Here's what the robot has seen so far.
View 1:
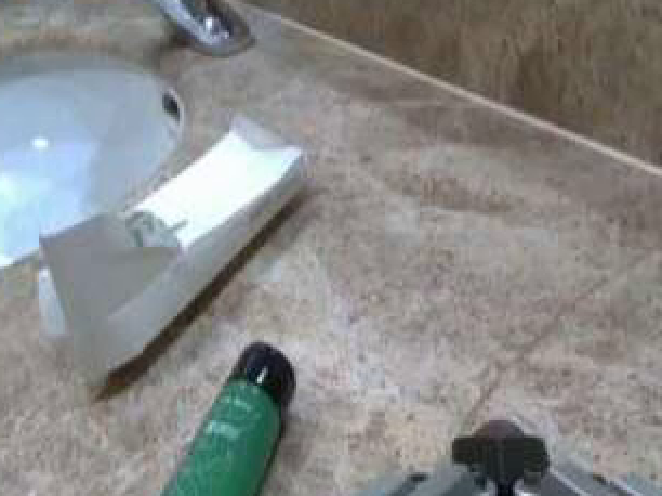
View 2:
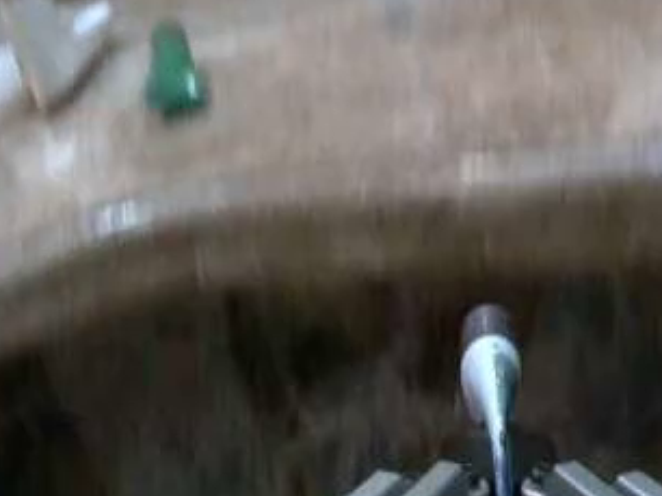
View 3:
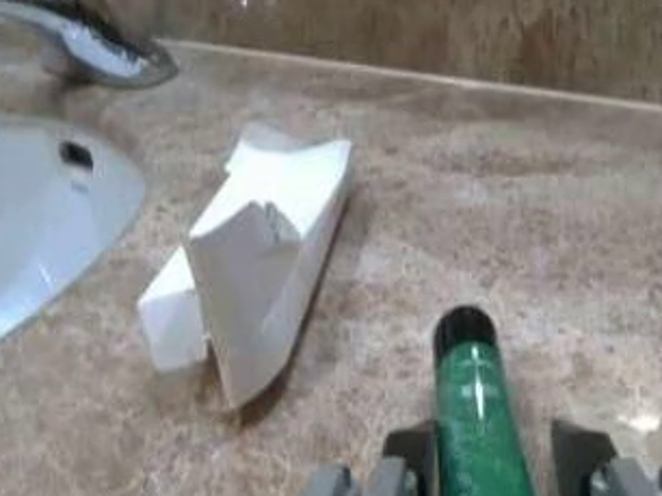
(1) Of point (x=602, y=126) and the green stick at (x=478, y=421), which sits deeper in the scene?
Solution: Point (x=602, y=126)
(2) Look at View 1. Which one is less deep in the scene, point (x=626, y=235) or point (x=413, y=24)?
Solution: Point (x=626, y=235)
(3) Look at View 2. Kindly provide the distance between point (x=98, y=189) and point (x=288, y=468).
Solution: 15.3 cm
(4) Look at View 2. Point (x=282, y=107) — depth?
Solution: 39.0 cm
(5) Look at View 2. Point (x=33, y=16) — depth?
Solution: 48.9 cm
